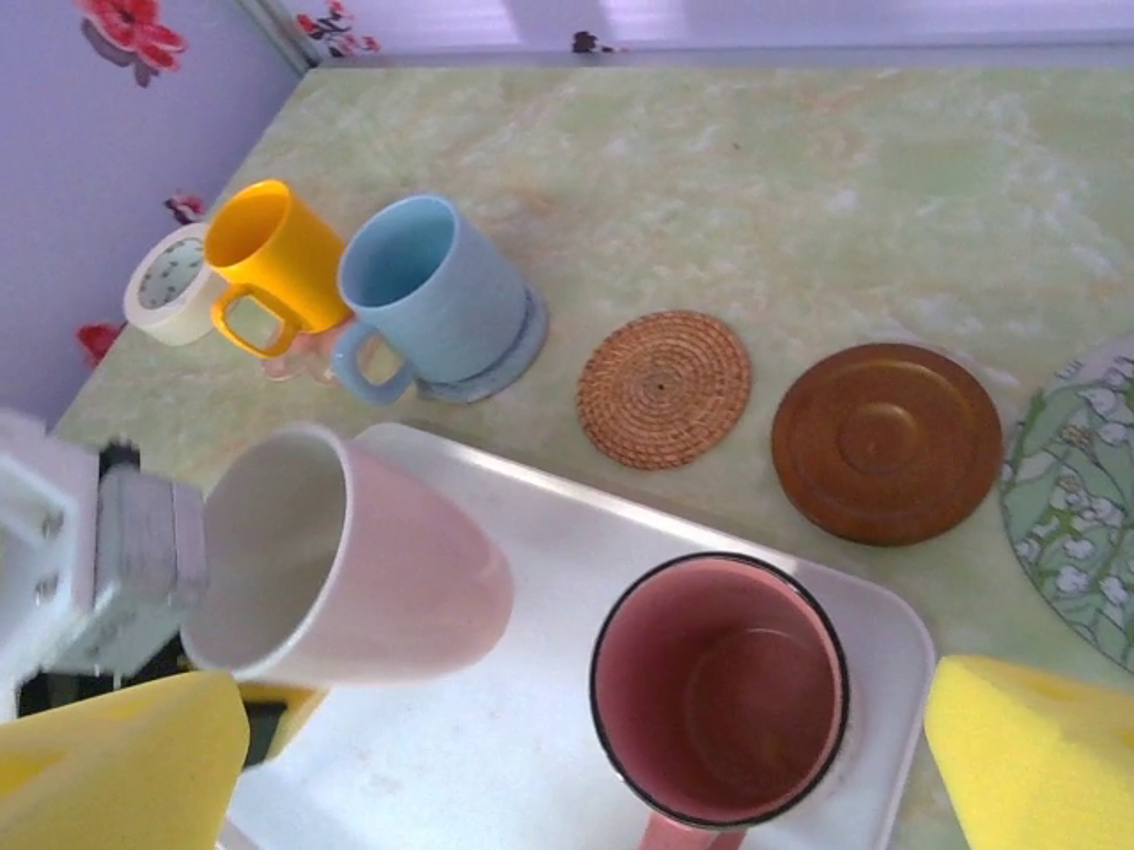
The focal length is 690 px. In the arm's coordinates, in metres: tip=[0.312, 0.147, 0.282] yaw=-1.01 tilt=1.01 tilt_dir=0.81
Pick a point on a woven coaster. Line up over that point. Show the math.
Woven coaster: pixel (665, 390)
Going straight down, the gripper lands at: (804, 781)
Error right in the picture ≈ -0.044 m
Error up in the picture ≈ 0.213 m
Picture right, in the arm's axes = (cos(yaw), sin(yaw)) = (cos(-1.01), sin(-1.01)) = (0.532, -0.847)
Picture up, in the arm's axes = (-sin(yaw), cos(yaw)) = (0.847, 0.532)
Move = error right · picture right + error up · picture up = -0.044 · (0.532, -0.847) + 0.213 · (0.847, 0.532) = (0.157, 0.151) m
Target = tip + move = (0.312, 0.147) + (0.157, 0.151) = (0.469, 0.298) m
Length of the move = √(0.157² + 0.151²) = 0.218 m
Lined up before the move (within 0.02 m)? 0.218 ≥ 0.02, so no
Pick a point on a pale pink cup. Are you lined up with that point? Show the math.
Pale pink cup: pixel (355, 567)
Going straight down, the gripper lands at: (804, 781)
Error right in the picture ≈ -0.094 m
Error up in the picture ≈ 0.051 m
Picture right, in the arm's axes = (cos(yaw), sin(yaw)) = (cos(-1.01), sin(-1.01)) = (0.532, -0.847)
Picture up, in the arm's axes = (-sin(yaw), cos(yaw)) = (0.847, 0.532)
Move = error right · picture right + error up · picture up = -0.094 · (0.532, -0.847) + 0.051 · (0.847, 0.532) = (-0.007, 0.107) m
Target = tip + move = (0.312, 0.147) + (-0.007, 0.107) = (0.305, 0.254) m
Length of the move = √((-0.007)² + 0.107²) = 0.107 m
Lined up (within 0.02 m)? 0.107 ≥ 0.02, so no
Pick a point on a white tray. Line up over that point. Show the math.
White tray: pixel (505, 753)
Going straight down, the gripper lands at: (804, 781)
Error right in the picture ≈ -0.150 m
Error up in the picture ≈ 0.019 m
Picture right, in the arm's axes = (cos(yaw), sin(yaw)) = (cos(-1.01), sin(-1.01)) = (0.532, -0.847)
Picture up, in the arm's axes = (-sin(yaw), cos(yaw)) = (0.847, 0.532)
Move = error right · picture right + error up · picture up = -0.150 · (0.532, -0.847) + 0.019 · (0.847, 0.532) = (-0.064, 0.137) m
Target = tip + move = (0.312, 0.147) + (-0.064, 0.137) = (0.248, 0.284) m
Length of the move = √((-0.064)² + 0.137²) = 0.151 m
Lined up before the move (within 0.02 m)? 0.151 ≥ 0.02, so no
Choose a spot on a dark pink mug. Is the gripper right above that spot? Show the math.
Dark pink mug: pixel (718, 691)
Going straight down, the gripper lands at: (804, 781)
Error right in the picture ≈ -0.032 m
Error up in the picture ≈ 0.040 m
Picture right, in the arm's axes = (cos(yaw), sin(yaw)) = (cos(-1.01), sin(-1.01)) = (0.532, -0.847)
Picture up, in the arm's axes = (-sin(yaw), cos(yaw)) = (0.847, 0.532)
Move = error right · picture right + error up · picture up = -0.032 · (0.532, -0.847) + 0.040 · (0.847, 0.532) = (0.017, 0.048) m
Target = tip + move = (0.312, 0.147) + (0.017, 0.048) = (0.329, 0.195) m
Length of the move = √(0.017² + 0.048²) = 0.051 m
Lined up (within 0.02 m)? 0.051 ≥ 0.02, so no
